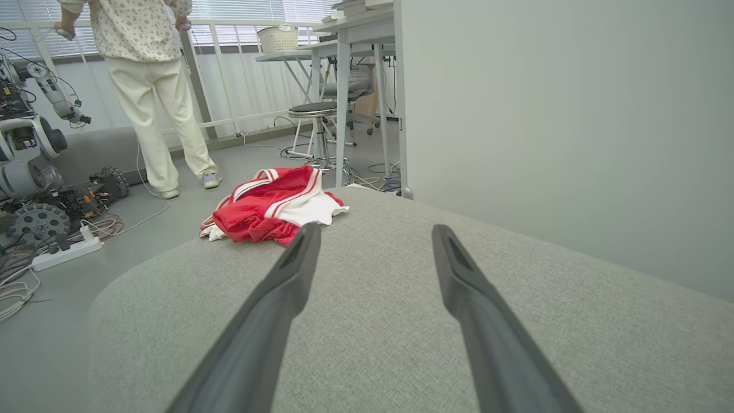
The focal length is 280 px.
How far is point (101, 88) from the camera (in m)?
2.104
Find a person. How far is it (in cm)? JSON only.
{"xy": [151, 86], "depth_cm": 150.1}
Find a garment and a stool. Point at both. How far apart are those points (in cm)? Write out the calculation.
Garment: at (269, 203), depth ≈ 43.3 cm
Stool: at (312, 112), depth ≈ 144.5 cm
Offset in the image plane ≈ 49.1 cm
Depth offset = 144.5 − 43.3 = 101.2 cm
Distance = √(offset in the image plane² + depth offset²) = √(49.1² + 101.2²) = 112.5 cm
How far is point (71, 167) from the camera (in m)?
1.627
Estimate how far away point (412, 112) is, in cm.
76.6
